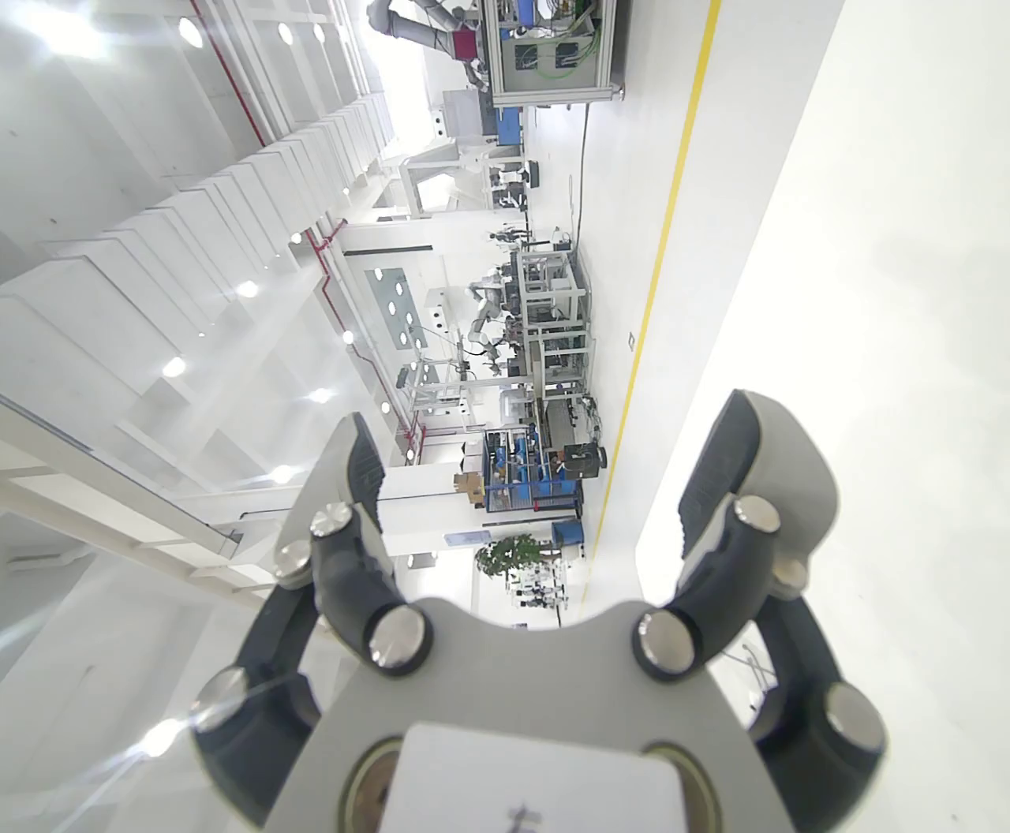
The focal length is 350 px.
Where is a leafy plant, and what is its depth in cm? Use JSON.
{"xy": [510, 554], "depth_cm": 575.4}
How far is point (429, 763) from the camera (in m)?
0.044
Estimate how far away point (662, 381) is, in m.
2.313
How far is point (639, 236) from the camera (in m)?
2.474
